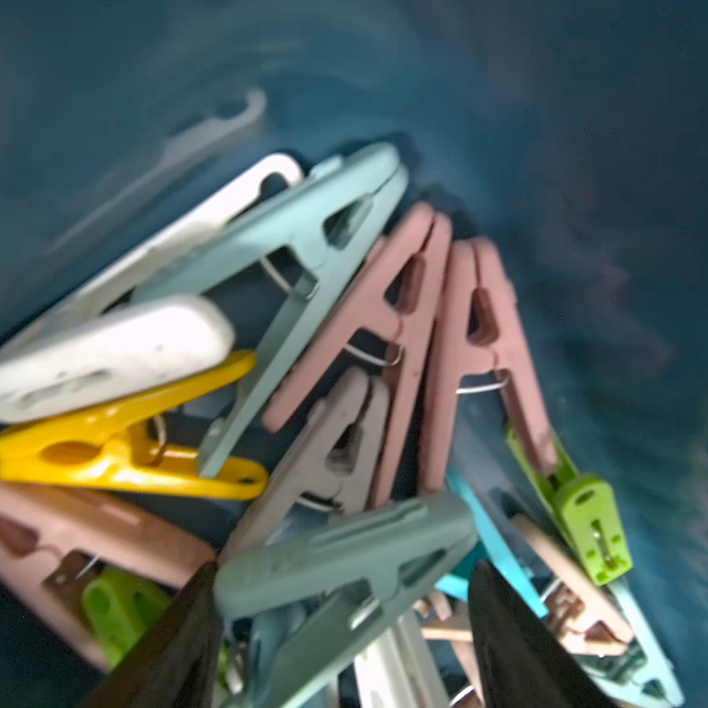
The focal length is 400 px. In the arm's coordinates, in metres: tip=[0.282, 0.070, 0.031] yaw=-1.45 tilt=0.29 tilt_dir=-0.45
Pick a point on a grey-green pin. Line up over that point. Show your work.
Grey-green pin: at (383, 540)
Where the gripper would land: (344, 582)
Gap right in the image ≈ 0.007 m
Gap up in the image ≈ 0.016 m
Image right, in the arm's axes = (cos(yaw), sin(yaw)) = (cos(-1.45), sin(-1.45)) = (0.121, -0.993)
Image up, in the arm's axes = (-sin(yaw), cos(yaw)) = (0.993, 0.121)
Move = gap right · image right + gap up · image up = 0.007 · (0.121, -0.993) + 0.016 · (0.993, 0.121) = (0.017, -0.005) m
Goal = tip + move = (0.282, 0.070) + (0.017, -0.005) = (0.299, 0.065) m
Length of the move = √(0.017² + (-0.005)²) = 0.018 m
Already lined up (within 0.02 m)? 0.018 < 0.02, so yes
